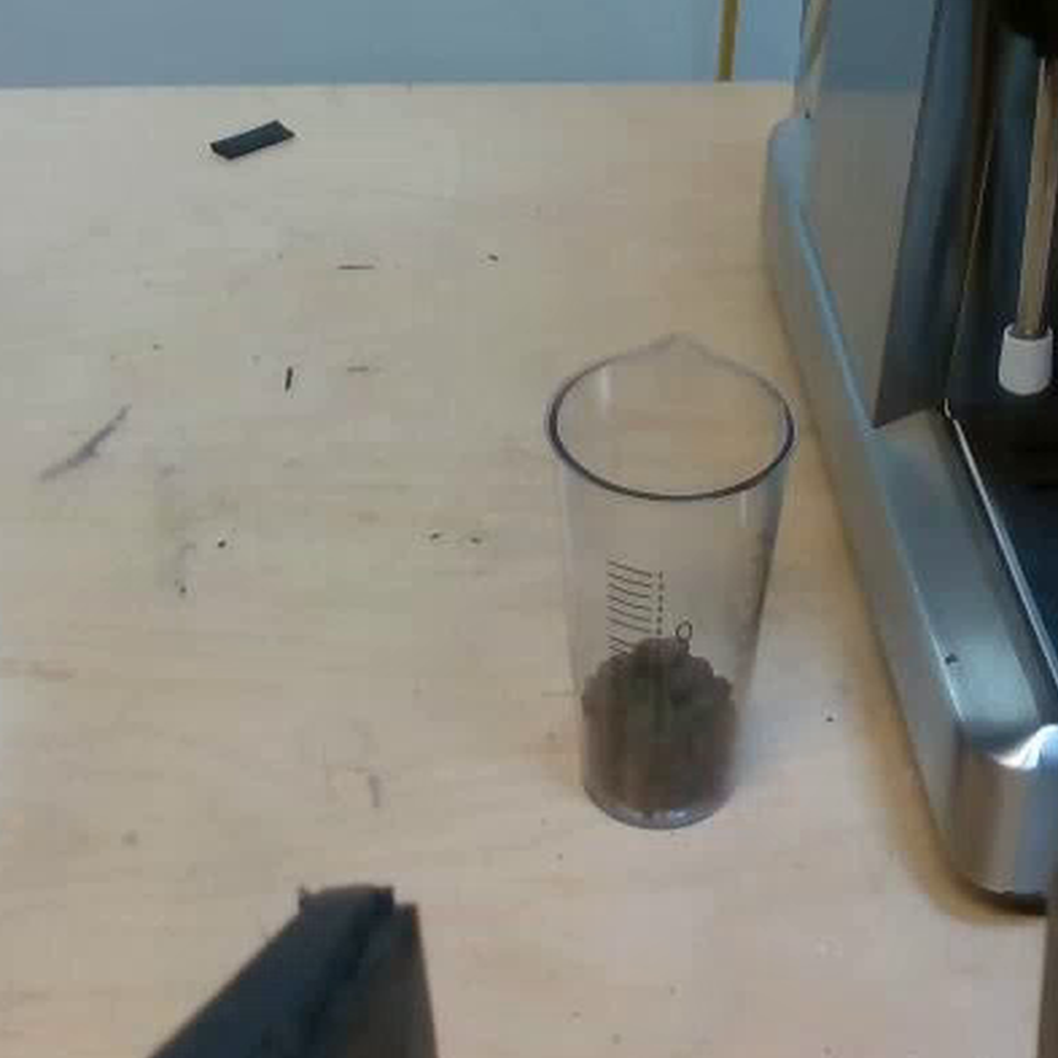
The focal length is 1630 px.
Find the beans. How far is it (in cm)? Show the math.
Pixel: (660, 733)
Edge pixels: (582, 732), (736, 732)
Size in pixels = 736 - 582 = 154 px
Real size ~ 3.7 cm
Distance from the camera = focal length * real size / size in pixels = 1630 * 3.7 / 154 = 39.2 cm
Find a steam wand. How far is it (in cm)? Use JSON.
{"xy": [1040, 192], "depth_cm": 37.9}
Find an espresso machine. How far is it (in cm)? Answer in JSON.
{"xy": [927, 566], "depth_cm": 41.1}
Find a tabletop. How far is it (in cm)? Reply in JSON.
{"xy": [135, 623], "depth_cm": 45.5}
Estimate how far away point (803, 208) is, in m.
0.529
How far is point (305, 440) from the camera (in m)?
0.516
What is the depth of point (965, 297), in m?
0.425
